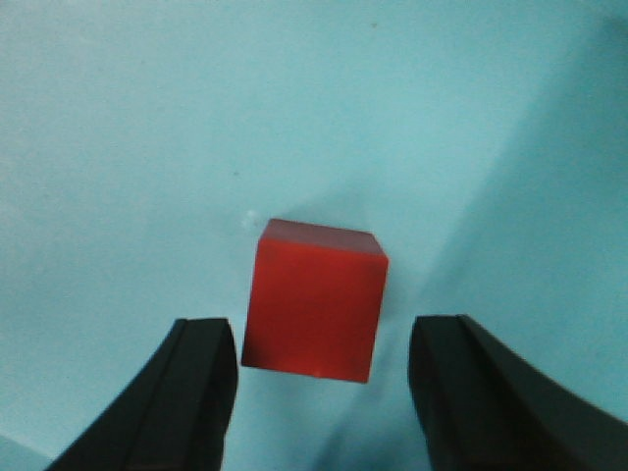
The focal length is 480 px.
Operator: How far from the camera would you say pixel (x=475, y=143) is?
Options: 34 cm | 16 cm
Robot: 16 cm
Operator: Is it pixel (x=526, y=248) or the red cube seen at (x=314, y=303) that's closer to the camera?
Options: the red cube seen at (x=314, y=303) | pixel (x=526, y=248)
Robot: the red cube seen at (x=314, y=303)
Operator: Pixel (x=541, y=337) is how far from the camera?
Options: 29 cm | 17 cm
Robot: 17 cm
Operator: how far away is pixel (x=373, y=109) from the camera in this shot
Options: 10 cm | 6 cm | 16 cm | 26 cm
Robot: 16 cm
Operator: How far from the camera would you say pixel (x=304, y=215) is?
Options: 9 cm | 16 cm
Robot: 16 cm
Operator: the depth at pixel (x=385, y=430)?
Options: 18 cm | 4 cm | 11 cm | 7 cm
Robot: 18 cm
